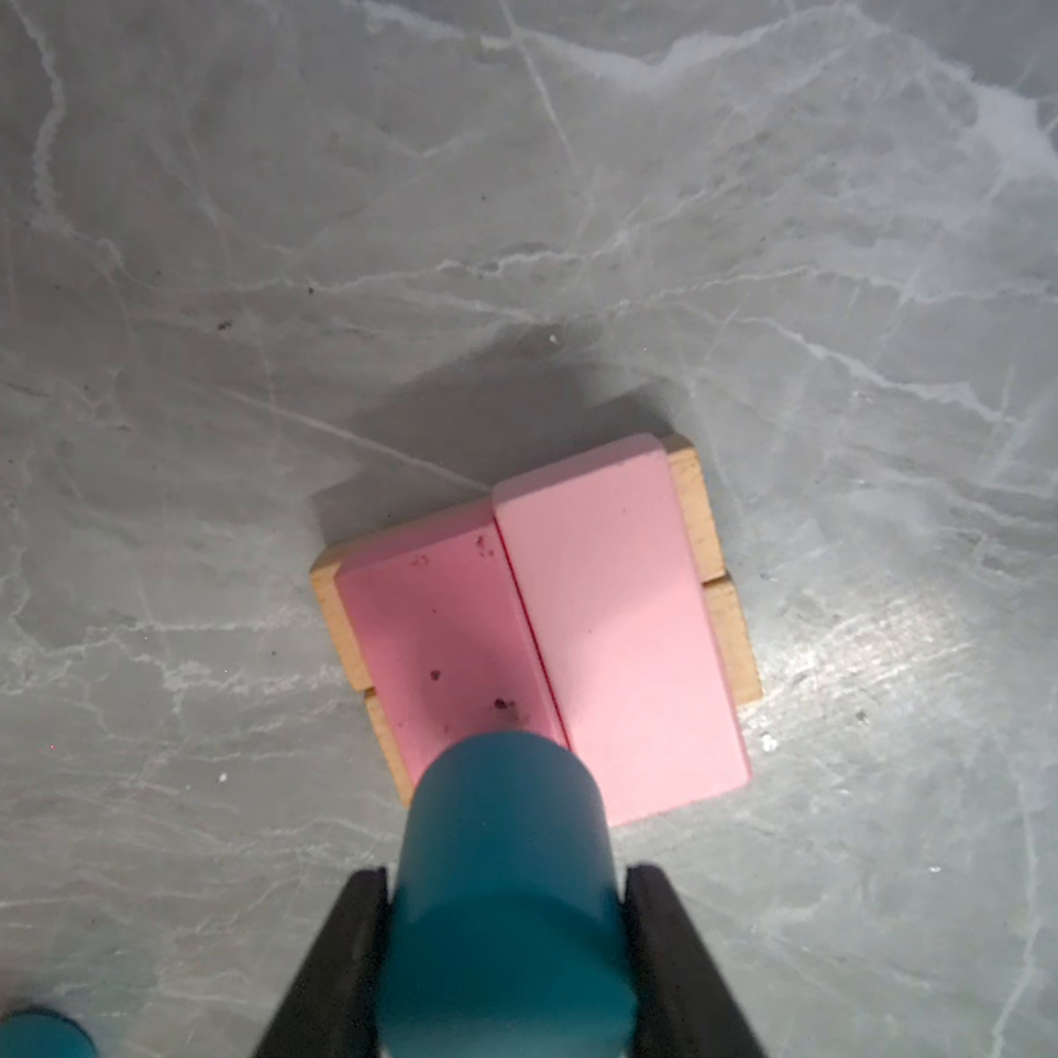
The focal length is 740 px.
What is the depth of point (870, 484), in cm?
15.0
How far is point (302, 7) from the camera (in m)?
0.131
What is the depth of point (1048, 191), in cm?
13.7
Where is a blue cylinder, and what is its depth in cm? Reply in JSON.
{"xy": [506, 989], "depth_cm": 8.1}
